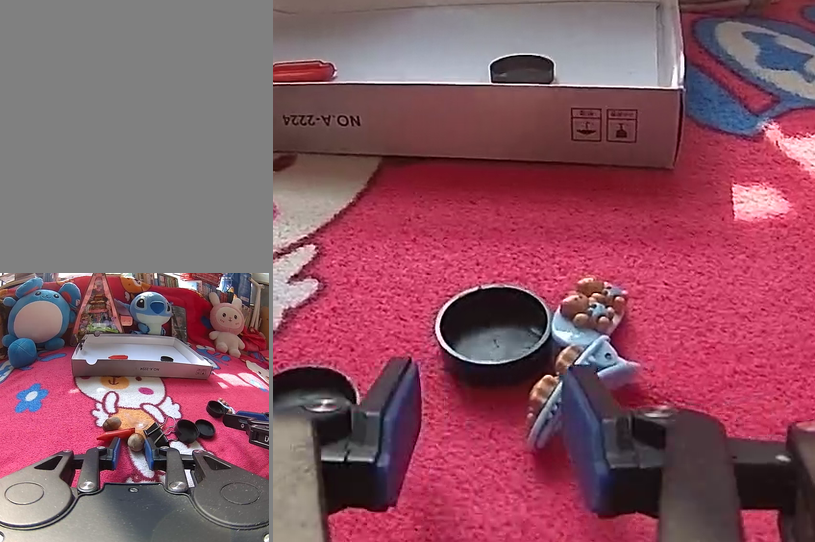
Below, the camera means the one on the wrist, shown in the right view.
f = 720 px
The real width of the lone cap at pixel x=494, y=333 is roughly 1.3 inches.
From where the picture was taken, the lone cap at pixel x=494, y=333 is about 8.2 inches away.
